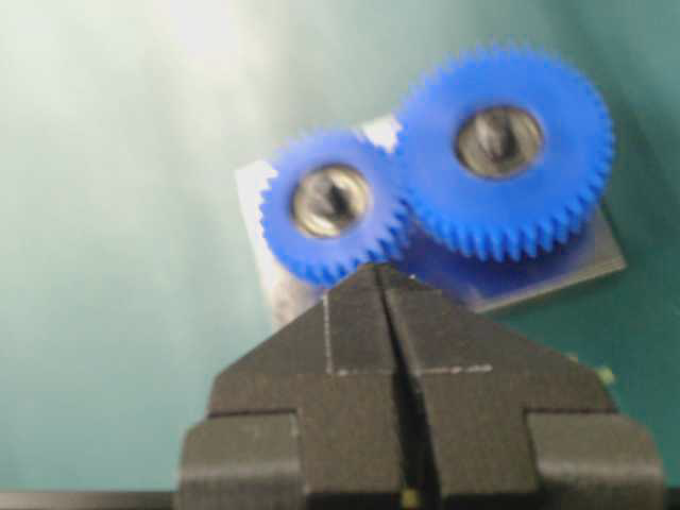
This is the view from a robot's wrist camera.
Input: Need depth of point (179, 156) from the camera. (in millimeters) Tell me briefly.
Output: The camera is separated from point (179, 156) by 366 millimeters.
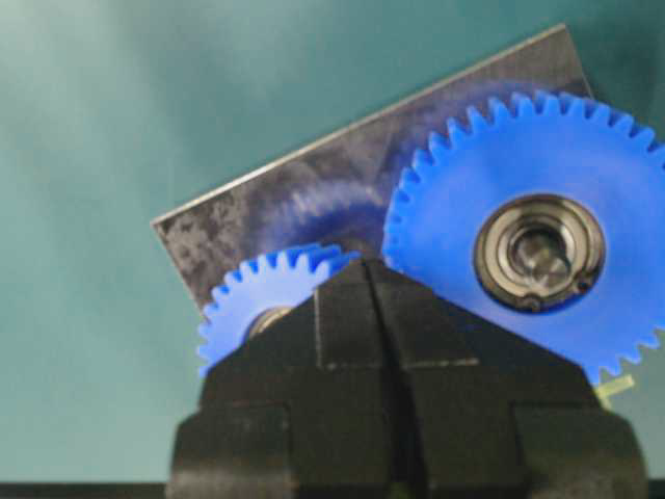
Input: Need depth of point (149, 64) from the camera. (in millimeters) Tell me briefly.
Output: The camera is separated from point (149, 64) by 228 millimeters.
